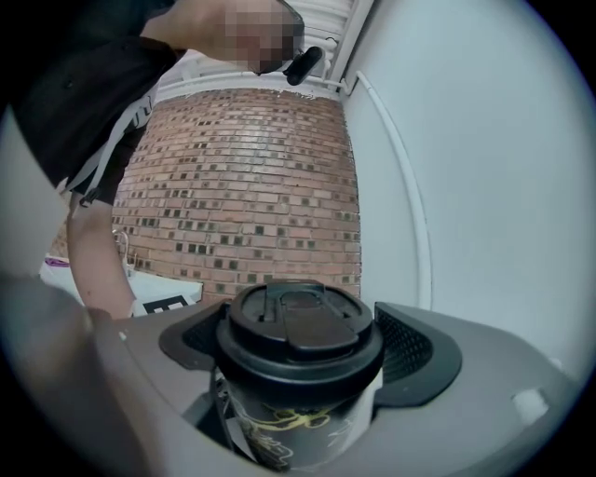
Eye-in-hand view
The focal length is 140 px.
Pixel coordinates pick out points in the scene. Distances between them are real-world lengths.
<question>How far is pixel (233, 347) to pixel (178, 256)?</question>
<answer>Roughly 0.804 metres in a straight line.</answer>
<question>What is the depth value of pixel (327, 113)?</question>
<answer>0.971 metres, roughly.</answer>
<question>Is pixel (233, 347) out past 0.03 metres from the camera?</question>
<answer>Yes.</answer>
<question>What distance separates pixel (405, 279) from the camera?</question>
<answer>It's 0.453 metres away.</answer>
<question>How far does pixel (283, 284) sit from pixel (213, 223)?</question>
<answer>roughly 0.710 metres</answer>
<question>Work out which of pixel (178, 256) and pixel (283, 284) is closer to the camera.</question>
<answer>Pretty sure it's pixel (283, 284).</answer>
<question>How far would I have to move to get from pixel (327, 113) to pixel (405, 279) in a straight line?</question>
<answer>About 1.320 metres, straight-line.</answer>
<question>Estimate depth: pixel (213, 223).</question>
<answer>0.658 metres.</answer>
